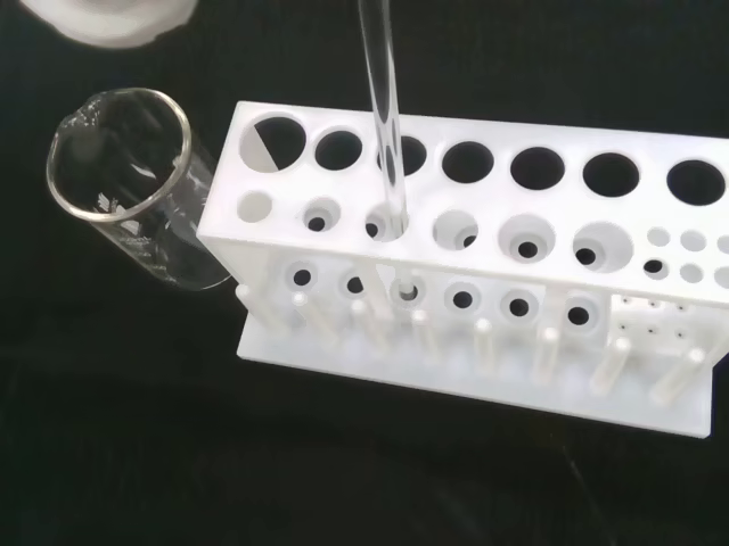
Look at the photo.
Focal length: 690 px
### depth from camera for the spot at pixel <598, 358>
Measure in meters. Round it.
0.33 meters.

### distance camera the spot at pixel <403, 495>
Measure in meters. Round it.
0.33 meters.

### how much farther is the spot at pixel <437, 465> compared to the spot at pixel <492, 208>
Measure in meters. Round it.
0.05 meters.

